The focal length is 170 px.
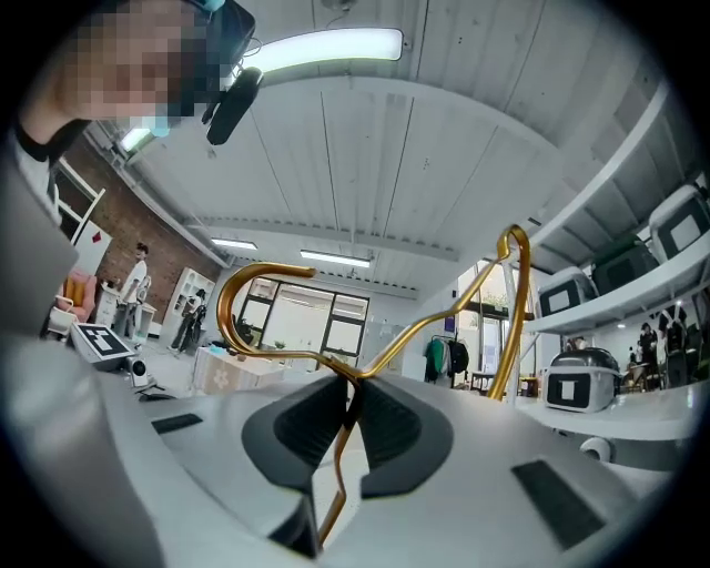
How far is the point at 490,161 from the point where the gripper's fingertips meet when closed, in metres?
1.942

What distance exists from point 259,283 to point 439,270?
14.891ft

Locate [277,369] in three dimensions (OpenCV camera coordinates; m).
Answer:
(-0.849, 0.951, 1.635)

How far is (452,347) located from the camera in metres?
3.043

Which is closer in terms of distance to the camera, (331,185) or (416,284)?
(331,185)

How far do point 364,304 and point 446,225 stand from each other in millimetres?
2685

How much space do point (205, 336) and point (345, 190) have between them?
4.893 meters

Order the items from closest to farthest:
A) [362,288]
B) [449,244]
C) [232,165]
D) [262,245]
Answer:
[232,165], [449,244], [262,245], [362,288]

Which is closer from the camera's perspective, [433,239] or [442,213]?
[442,213]

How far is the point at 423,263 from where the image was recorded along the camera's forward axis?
284.1 centimetres

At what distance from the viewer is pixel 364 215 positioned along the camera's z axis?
2101mm

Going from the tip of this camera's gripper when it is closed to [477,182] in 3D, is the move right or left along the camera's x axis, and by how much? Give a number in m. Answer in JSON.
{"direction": "right", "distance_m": 1.226}

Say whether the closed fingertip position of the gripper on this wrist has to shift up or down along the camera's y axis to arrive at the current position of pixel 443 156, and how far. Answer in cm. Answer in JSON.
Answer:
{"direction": "up", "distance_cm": 119.1}

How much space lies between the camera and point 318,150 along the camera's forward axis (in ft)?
4.444

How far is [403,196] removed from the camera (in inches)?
67.30

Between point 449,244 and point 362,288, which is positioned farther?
point 362,288

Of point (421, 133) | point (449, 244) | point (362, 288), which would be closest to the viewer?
point (421, 133)

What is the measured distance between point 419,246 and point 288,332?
3.484 meters

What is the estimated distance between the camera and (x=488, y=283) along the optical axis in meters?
4.127

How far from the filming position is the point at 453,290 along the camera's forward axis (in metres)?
3.955

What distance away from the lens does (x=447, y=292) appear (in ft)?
12.889

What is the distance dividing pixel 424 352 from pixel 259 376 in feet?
10.540

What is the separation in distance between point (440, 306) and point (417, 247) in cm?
214.2

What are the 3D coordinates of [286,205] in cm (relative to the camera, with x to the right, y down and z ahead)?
(-95.7, -109.5, 213.4)

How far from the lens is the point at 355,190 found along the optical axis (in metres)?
1.754

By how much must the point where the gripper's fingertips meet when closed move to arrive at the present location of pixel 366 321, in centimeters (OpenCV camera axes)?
(27.4, 80.7, 367.8)

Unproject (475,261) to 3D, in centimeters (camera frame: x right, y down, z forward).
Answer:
(167.7, -31.4, 203.6)
